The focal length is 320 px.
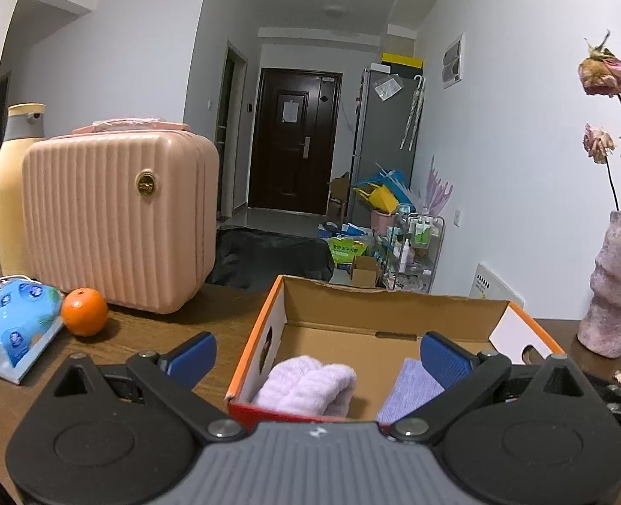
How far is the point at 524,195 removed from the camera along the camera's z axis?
104.7 centimetres

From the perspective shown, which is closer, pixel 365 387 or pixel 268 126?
pixel 365 387

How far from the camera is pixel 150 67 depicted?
2.215 m

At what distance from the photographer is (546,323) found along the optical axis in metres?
0.486

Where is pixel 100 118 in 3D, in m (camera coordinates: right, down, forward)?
(-1.983, -1.264, 2.352)

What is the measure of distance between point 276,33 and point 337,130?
5.751ft

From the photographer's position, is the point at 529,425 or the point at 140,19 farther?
the point at 140,19

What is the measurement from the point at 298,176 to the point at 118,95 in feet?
9.766

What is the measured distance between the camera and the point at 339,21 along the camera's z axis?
11.171 ft

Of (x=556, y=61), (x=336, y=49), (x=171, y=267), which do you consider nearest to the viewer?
(x=171, y=267)

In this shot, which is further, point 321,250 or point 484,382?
point 321,250

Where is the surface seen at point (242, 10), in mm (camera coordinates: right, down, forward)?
(-831, -2883, 2971)

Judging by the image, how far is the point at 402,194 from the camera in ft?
7.706

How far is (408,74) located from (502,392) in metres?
3.207

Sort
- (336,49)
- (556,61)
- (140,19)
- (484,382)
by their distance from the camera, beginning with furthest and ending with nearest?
(336,49), (140,19), (556,61), (484,382)

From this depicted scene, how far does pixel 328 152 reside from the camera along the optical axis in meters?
4.653

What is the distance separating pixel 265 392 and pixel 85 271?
0.325 m

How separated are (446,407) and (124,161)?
0.390 metres

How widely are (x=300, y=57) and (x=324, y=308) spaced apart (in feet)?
15.701

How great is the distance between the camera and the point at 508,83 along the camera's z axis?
1.122 m

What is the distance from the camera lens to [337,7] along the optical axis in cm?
294.3

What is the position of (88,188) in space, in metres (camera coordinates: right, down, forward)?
(-0.286, -0.082, 0.334)

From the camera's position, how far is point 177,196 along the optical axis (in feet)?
1.130
